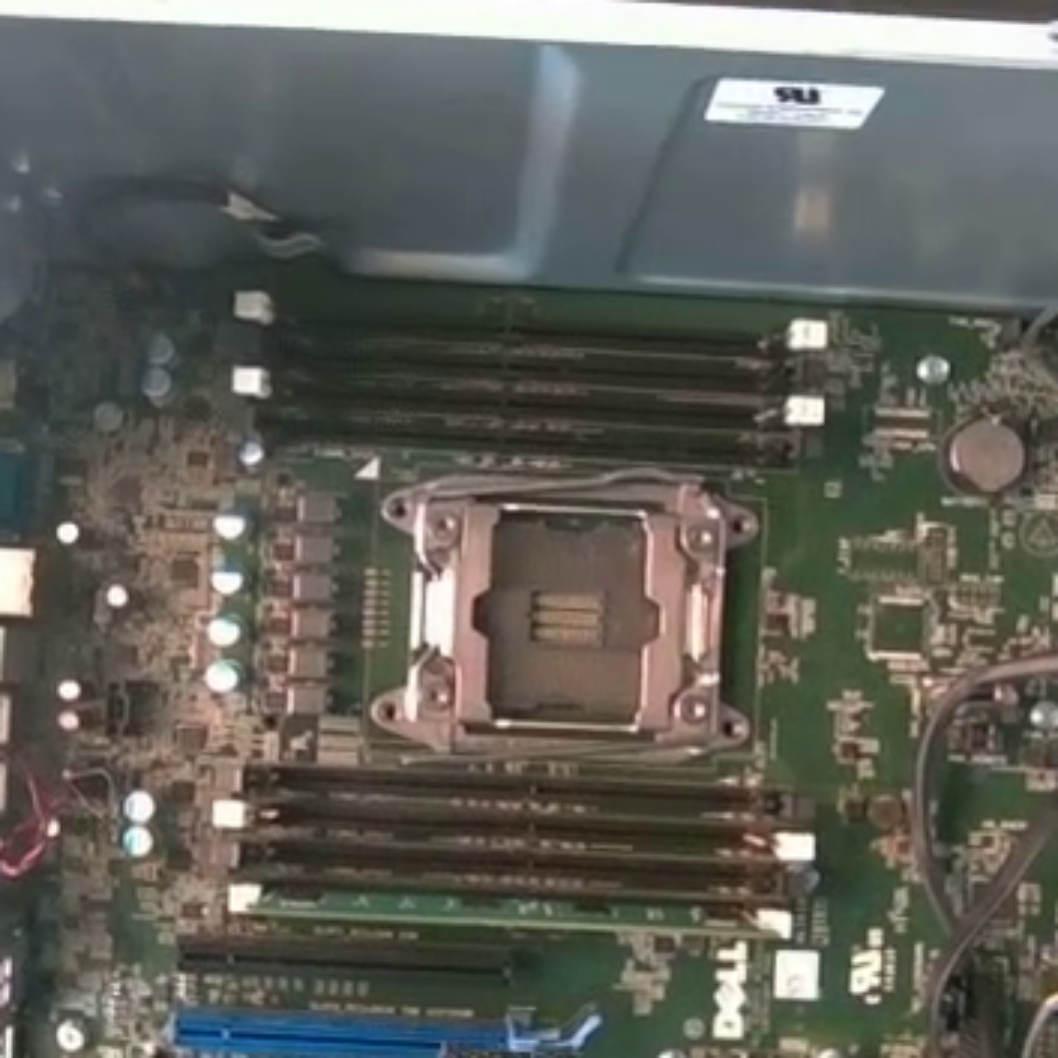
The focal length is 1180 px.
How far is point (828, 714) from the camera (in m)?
0.33
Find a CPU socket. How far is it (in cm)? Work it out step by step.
Location: (567, 597)
Edges: (412, 612), (720, 612)
Apparent span = 720 - 412 = 308 px
Real span ~ 8.5 cm
Distance = focal length * real span / apparent span = 1180 * 8.5 / 308 = 32.6 cm
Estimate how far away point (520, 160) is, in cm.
25.4
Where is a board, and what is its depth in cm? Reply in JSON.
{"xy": [220, 439], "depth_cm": 33.0}
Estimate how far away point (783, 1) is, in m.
0.18
